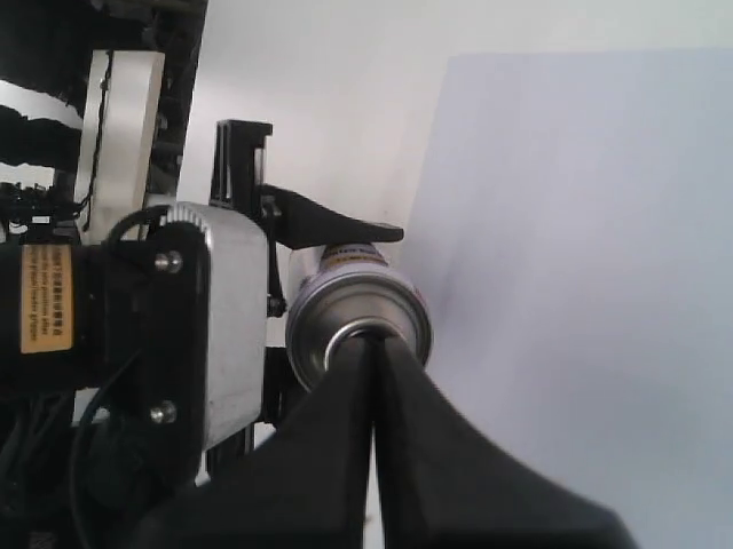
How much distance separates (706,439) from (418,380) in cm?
16.4

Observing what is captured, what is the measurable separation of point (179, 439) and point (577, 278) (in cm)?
17.7

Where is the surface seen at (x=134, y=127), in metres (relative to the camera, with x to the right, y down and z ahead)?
(-0.966, -0.525, 2.380)

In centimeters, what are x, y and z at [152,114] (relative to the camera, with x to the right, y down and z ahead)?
(-87.5, -56.8, 234.0)

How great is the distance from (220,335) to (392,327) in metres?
0.074

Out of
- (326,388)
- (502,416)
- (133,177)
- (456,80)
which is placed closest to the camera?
(326,388)

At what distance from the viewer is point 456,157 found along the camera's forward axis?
329 millimetres

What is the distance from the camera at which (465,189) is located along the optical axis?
320 millimetres

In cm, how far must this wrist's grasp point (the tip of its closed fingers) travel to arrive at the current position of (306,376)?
12.6

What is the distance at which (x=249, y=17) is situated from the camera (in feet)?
2.105

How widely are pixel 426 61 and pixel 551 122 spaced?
11.7 centimetres

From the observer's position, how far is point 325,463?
0.069 meters

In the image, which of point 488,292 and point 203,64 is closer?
point 488,292

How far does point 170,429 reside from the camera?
191mm

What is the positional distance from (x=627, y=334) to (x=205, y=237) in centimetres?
17.1

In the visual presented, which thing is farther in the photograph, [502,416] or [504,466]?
[502,416]

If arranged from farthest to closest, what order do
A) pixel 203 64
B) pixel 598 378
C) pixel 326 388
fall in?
pixel 203 64 > pixel 598 378 > pixel 326 388

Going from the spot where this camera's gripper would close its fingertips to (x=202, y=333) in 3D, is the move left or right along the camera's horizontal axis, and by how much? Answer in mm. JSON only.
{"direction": "left", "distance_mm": 54}

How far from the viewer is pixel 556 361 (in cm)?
26.0

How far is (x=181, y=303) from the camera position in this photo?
0.601ft

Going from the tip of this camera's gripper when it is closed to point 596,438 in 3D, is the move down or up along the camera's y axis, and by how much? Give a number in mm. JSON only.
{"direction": "down", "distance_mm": 45}

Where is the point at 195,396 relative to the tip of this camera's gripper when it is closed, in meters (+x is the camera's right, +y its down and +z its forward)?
(-0.056, 0.013, 0.063)

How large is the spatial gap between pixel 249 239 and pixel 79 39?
137.53 inches

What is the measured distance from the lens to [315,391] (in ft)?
0.299

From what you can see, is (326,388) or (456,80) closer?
(326,388)

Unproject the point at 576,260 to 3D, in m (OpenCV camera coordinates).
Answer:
(0.095, 0.003, 0.256)

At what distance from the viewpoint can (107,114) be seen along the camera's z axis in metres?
2.868
